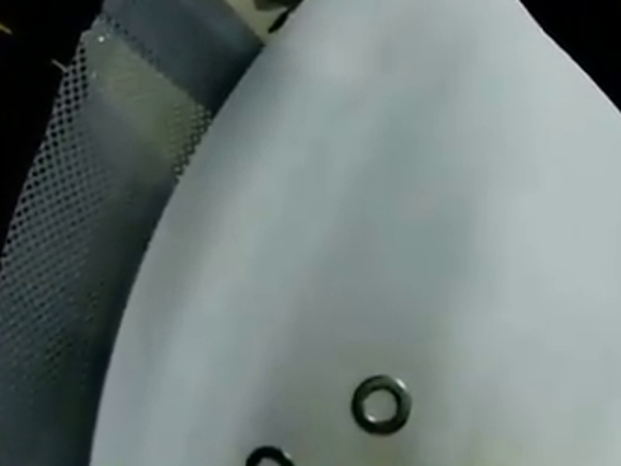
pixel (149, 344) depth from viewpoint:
14.9 cm
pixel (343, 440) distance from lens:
11.7 cm
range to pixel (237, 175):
16.4 cm
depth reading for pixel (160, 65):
17.5 cm
